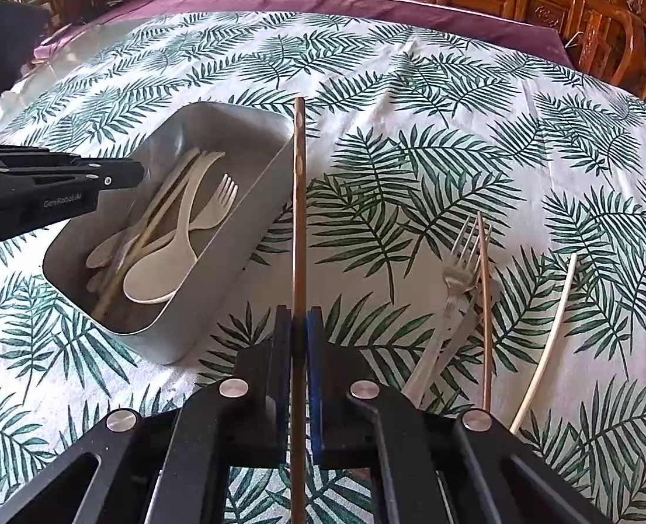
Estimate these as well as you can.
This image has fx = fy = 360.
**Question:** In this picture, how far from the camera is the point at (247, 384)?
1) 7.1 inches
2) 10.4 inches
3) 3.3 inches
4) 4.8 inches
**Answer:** 3)

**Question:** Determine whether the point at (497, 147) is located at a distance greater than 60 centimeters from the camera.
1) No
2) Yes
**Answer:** 1)

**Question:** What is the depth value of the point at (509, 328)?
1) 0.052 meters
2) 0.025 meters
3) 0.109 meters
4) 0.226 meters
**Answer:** 4)

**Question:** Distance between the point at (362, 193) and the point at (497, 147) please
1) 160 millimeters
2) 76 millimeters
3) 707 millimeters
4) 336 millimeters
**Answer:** 1)

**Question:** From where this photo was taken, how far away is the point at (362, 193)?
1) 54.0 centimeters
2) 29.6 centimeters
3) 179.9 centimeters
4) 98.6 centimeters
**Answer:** 2)

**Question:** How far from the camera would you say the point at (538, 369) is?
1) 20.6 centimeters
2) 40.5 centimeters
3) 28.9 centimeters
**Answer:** 1)

